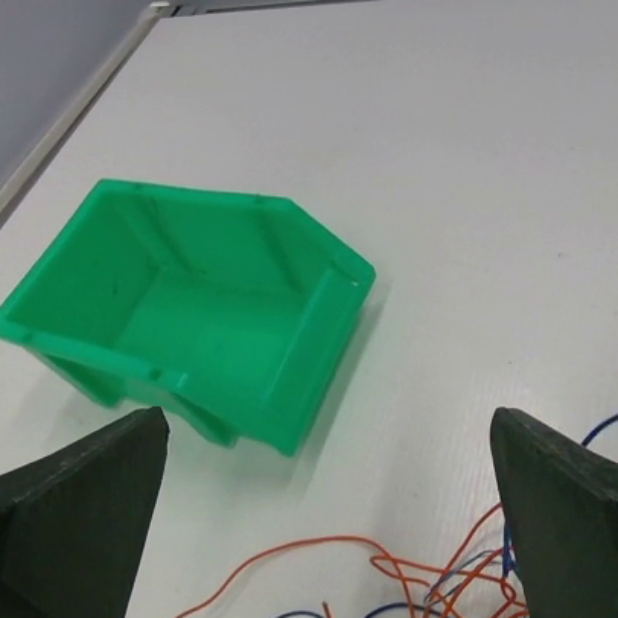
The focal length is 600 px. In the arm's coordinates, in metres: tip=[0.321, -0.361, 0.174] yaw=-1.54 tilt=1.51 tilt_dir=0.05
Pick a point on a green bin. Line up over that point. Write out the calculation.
Green bin: at (206, 306)
Where the gripper would land: (431, 579)
Gap right in the image ~ -0.133 m
Gap up in the image ~ 0.182 m
Image right, in the arm's axes = (cos(yaw), sin(yaw)) = (cos(-1.54), sin(-1.54)) = (0.031, -1.000)
Image up, in the arm's axes = (-sin(yaw), cos(yaw)) = (1.000, 0.031)
Move = gap right * image right + gap up * image up = -0.133 * (0.031, -1.000) + 0.182 * (1.000, 0.031) = (0.178, 0.139) m
New position = tip + move = (0.321, -0.361) + (0.178, 0.139) = (0.499, -0.222) m
Distance to move = sqrt(0.178**2 + 0.139**2) = 0.226 m
Lined up to begin with (within 0.02 m)? 0.226 >= 0.02, so no
